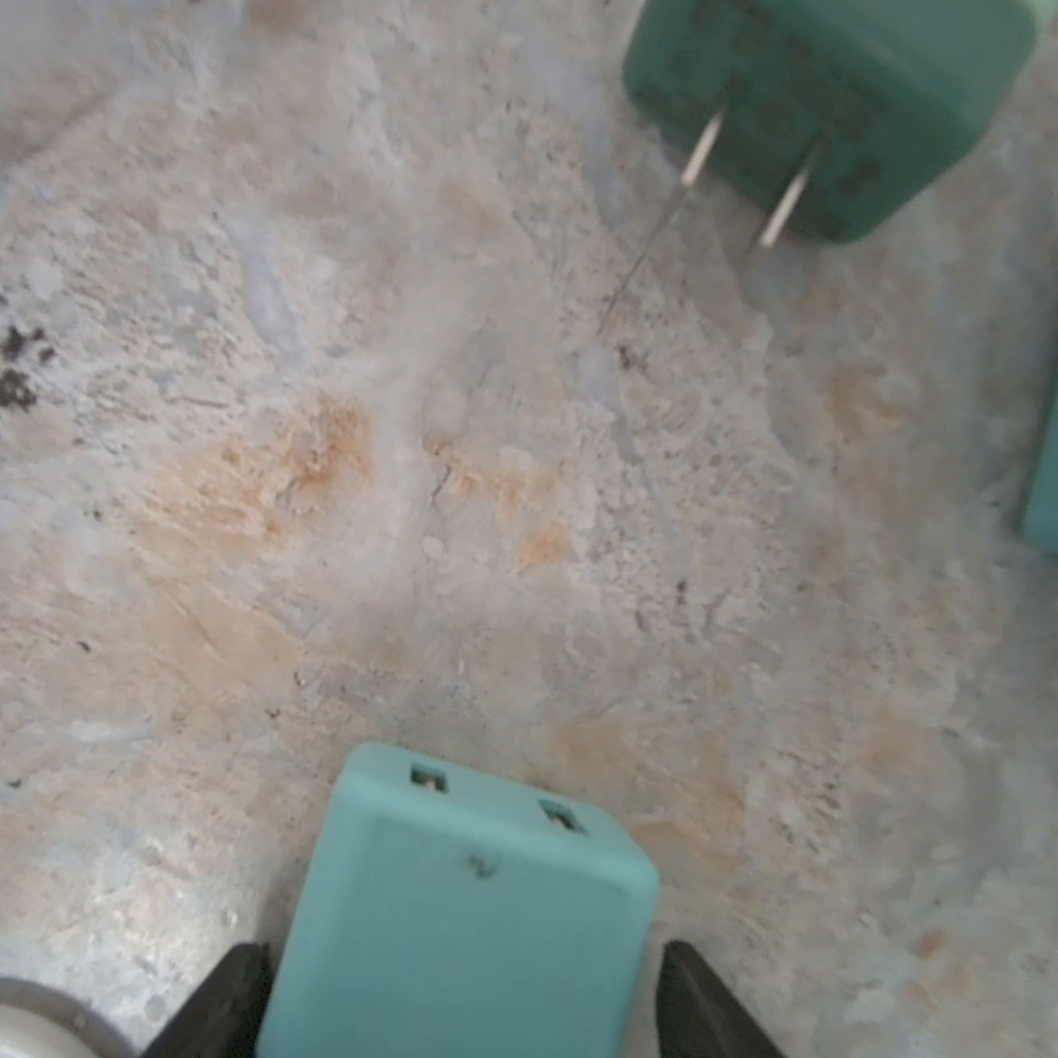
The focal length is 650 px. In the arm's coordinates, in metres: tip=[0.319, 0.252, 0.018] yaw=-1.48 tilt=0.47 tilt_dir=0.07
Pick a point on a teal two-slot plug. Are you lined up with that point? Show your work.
Teal two-slot plug: pixel (458, 941)
Spot straight below the gripper: (439, 985)
Error right in the picture ~ 0.003 m
Error up in the picture ~ 0.017 m
Picture right, in the arm's axes = (cos(yaw), sin(yaw)) = (cos(-1.48), sin(-1.48)) = (0.091, -0.996)
Picture up, in the arm's axes = (-sin(yaw), cos(yaw)) = (0.996, 0.091)
Move = error right * picture right + error up * picture up = 0.003 * (0.091, -0.996) + 0.017 * (0.996, 0.091) = (0.017, -0.001) m
New position = tip + move = (0.319, 0.252) + (0.017, -0.001) = (0.336, 0.251) m
Length of the move = sqrt(0.017**2 + (-0.001)**2) = 0.017 m
Lined up (within 0.02 m)? 0.017 < 0.02, so yes
